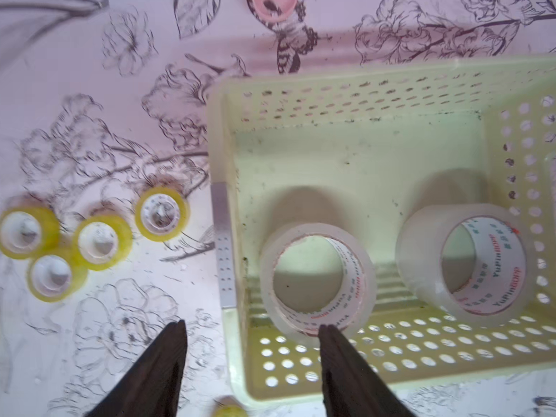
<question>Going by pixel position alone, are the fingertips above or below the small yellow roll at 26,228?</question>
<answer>Below.</answer>
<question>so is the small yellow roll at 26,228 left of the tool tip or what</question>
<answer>Yes.</answer>
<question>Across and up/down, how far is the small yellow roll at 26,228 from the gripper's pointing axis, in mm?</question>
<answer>220 to the left / 40 down</answer>
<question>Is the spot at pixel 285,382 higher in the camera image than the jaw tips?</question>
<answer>No.</answer>
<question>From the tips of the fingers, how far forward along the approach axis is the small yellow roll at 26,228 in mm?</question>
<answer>136</answer>
